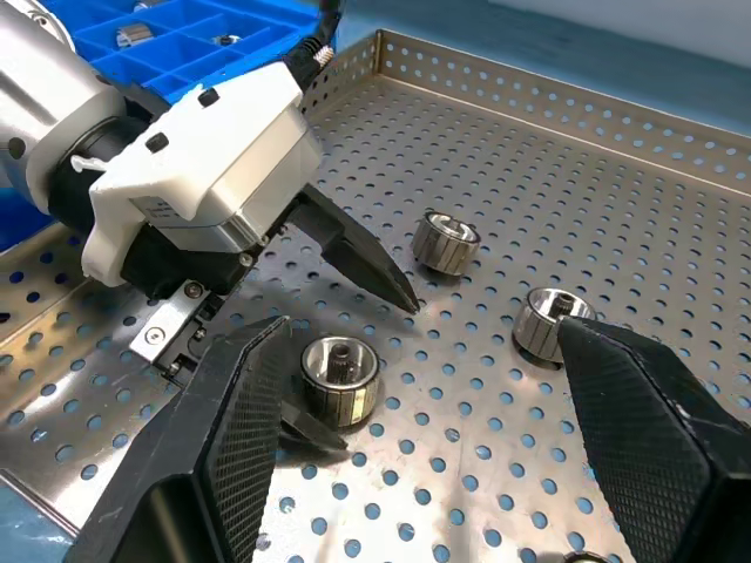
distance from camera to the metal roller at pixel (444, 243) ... 25 centimetres
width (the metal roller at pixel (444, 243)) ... 3 centimetres
